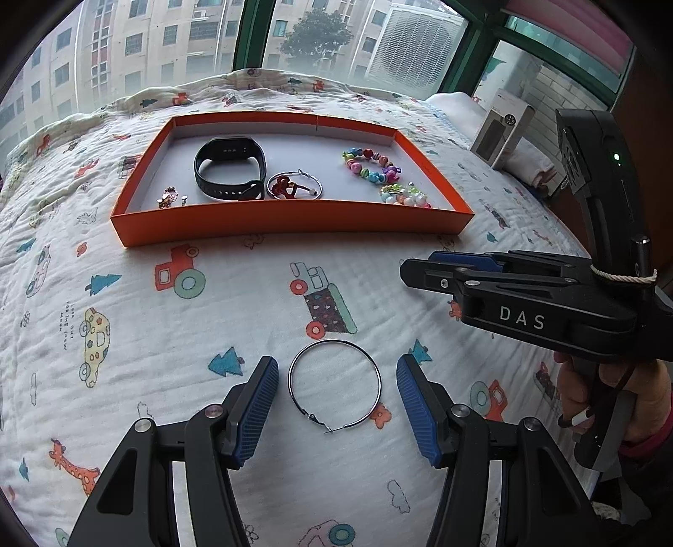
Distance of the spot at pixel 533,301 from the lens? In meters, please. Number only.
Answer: 0.078
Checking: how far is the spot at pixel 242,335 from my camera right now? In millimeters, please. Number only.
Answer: 133
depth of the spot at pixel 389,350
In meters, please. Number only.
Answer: 0.149
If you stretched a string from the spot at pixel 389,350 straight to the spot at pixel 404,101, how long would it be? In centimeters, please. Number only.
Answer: 65.1
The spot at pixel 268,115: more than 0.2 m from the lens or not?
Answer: Yes.
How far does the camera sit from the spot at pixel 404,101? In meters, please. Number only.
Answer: 0.511
